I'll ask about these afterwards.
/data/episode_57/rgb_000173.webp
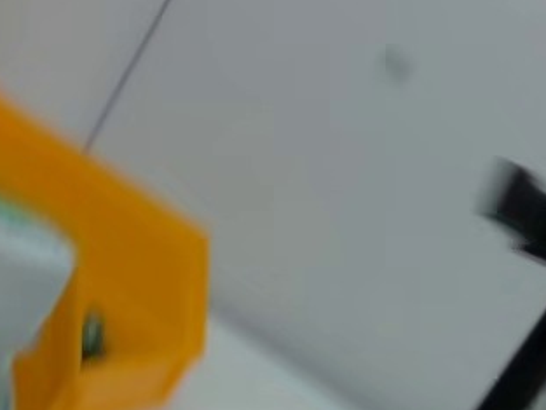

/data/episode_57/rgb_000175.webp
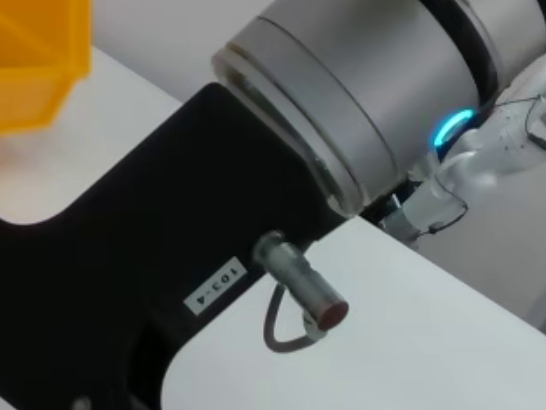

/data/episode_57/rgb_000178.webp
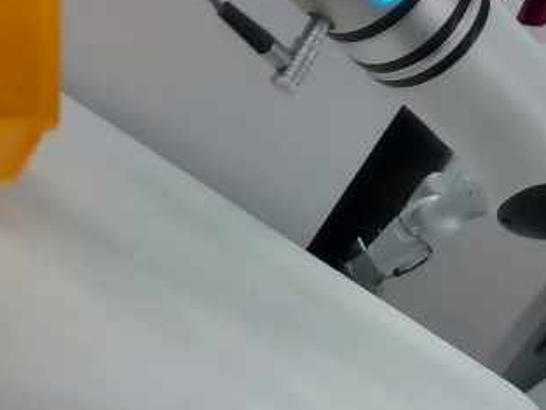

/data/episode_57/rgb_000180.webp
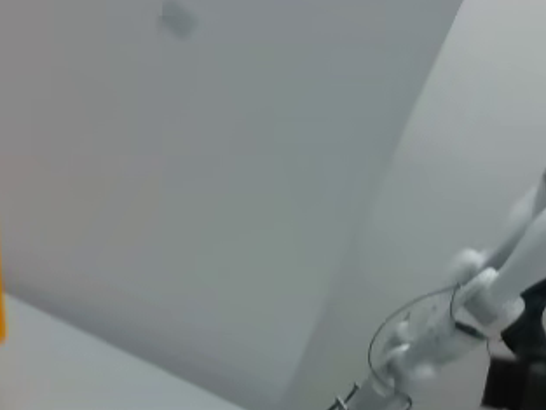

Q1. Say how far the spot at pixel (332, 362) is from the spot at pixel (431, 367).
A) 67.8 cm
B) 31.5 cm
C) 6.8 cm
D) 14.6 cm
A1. A

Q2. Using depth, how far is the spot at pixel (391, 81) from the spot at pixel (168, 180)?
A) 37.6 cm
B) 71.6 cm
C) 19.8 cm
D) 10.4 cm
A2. C

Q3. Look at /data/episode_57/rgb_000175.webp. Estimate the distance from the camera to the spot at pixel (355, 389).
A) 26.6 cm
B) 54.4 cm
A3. B

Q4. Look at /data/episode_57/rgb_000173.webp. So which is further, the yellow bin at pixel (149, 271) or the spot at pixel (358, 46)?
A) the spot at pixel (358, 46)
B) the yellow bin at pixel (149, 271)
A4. A

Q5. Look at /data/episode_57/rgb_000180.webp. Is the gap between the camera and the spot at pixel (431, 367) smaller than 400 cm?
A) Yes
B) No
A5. A

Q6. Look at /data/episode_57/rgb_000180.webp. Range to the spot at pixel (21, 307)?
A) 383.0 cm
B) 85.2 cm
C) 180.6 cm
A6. B

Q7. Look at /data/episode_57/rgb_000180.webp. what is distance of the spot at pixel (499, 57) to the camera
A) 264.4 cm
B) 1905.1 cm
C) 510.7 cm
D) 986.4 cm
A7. A

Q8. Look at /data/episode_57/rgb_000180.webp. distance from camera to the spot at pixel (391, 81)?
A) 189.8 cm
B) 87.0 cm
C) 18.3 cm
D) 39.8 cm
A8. B

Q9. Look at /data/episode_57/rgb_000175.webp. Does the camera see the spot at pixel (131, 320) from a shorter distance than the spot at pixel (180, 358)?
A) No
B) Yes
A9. B

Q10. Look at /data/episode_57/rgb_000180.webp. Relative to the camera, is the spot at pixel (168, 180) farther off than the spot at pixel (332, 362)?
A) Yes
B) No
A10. B

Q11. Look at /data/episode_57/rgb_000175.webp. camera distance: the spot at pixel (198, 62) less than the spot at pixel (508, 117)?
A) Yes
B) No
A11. A

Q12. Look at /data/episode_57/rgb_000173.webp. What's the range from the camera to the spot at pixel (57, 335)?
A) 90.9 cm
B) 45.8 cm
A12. B

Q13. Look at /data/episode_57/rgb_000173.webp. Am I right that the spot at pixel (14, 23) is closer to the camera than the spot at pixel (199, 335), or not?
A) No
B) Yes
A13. A

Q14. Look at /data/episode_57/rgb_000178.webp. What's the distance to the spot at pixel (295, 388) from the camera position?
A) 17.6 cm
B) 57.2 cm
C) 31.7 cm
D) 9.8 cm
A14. B

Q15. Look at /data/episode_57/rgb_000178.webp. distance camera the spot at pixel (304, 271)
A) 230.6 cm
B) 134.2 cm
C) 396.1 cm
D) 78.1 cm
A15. D

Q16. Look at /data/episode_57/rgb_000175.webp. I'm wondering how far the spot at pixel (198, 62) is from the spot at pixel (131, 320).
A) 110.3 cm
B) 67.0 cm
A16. B

